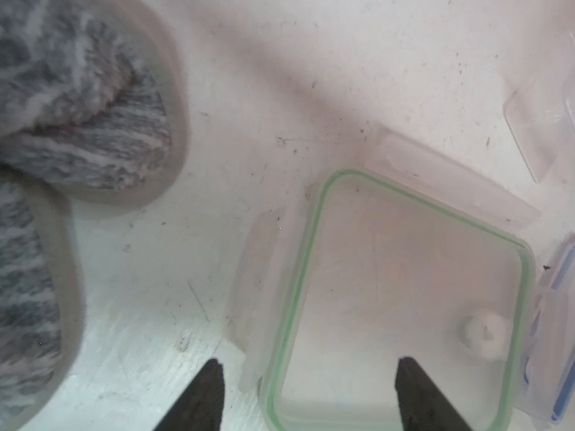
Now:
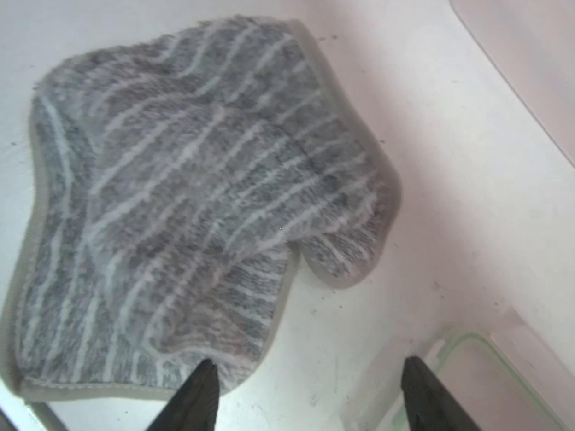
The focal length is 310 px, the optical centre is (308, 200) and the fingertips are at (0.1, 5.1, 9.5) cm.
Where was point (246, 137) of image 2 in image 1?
out of view
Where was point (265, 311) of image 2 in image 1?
[31, 284]
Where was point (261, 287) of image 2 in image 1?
out of view
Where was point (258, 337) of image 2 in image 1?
[39, 321]
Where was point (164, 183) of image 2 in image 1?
out of view
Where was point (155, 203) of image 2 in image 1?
out of view
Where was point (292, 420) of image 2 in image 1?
[165, 380]
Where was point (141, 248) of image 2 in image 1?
out of view
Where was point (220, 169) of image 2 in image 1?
out of view
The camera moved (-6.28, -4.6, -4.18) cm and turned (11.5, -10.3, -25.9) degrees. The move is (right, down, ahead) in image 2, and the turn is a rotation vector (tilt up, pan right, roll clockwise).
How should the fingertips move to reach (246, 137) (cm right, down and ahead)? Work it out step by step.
Same point in image 1: out of view, so can't triangulate
Estimated depth: about 13.5 cm
Right of the camera = (x - centre x) * depth / focal length = (246 - 308) * 13.5 / 310 = -2.7 cm
Down from the camera = (y - centre y) * depth / focal length = (137 - 200) * 13.5 / 310 = -2.7 cm
From the fingertips = (right, down, depth) - fingertips = (-2.7, -2.7, 13.5) - (0.1, 5.1, 9.5) = (-2.8, -7.8, 4.0) cm
Between the fingers? no
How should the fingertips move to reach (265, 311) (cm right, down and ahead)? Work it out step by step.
Same point in image 1: (31, 284)
Lens distortion: small
Corrected for the turn = (31, 284) rotated by (-11.5, 10.3, 25.9) degrees = (90, 228)
Parallax in x = 90 - 265 = -175 px
Pixels from centre = 90 - 308 = -218 px
Depth = (focal length * move right - pixels from centre * move ahead) / parallax = (310 * (-6.28) - (-218) * (-4.18)) / (-175) = (-1946.8 - 911.24) / (-175) = -2858.04 / (-175) = 16.3 cm
Right of the camera: about -2.3 cm
Down from the camera: about 5.4 cm
From the fingertips = (right, down, depth) - fingertips = (-2.3, 5.4, 16.3) - (0.1, 5.1, 9.5) = (-2.4, 0.3, 6.8) cm
Between the fingers? no
